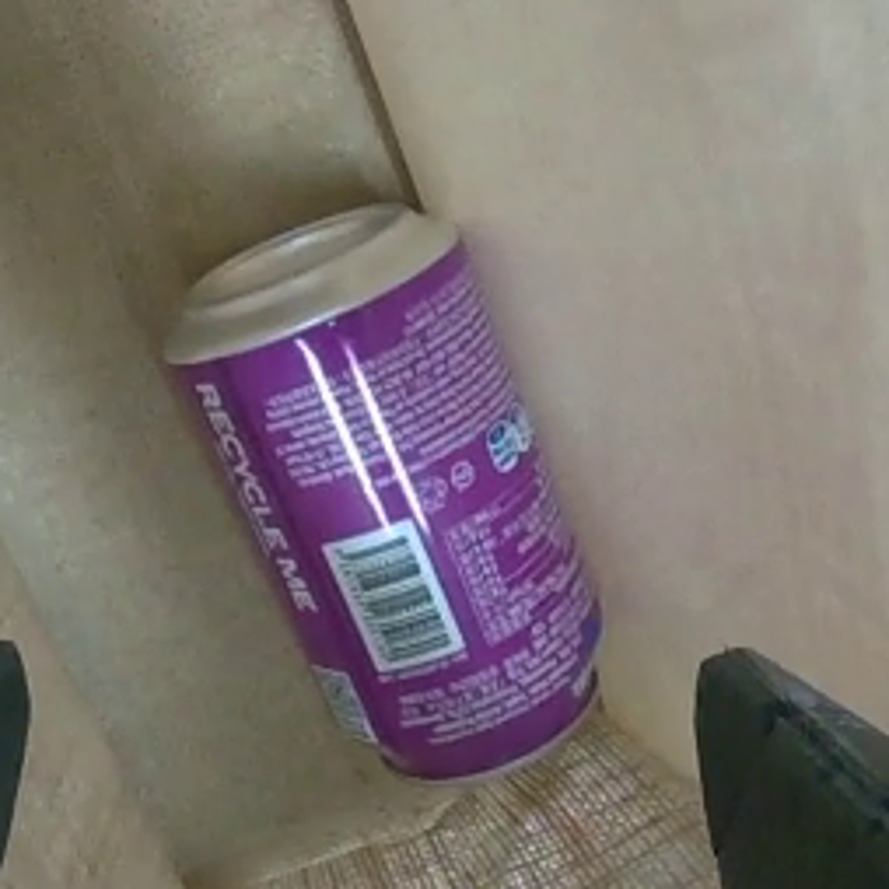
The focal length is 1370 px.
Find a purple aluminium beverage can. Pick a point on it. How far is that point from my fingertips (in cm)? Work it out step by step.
Where the fingertips would meet: at (362, 686), depth ≈ 14.9 cm
Purple aluminium beverage can: at (341, 365), depth ≈ 25.5 cm
Forward = object depth - fingertip depth = 25.5 - 14.9 = 10.6 cm
Right of the fingertips ≈ -0.3 cm
Down from the fingertips ≈ -4.6 cm
Straight-line distance = √(forward² + right² + down²) = √(10.6² + (-0.3)² + (-4.6)²) = 11.6 cm
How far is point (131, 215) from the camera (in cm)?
30.0
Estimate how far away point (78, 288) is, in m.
0.303
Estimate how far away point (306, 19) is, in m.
0.295
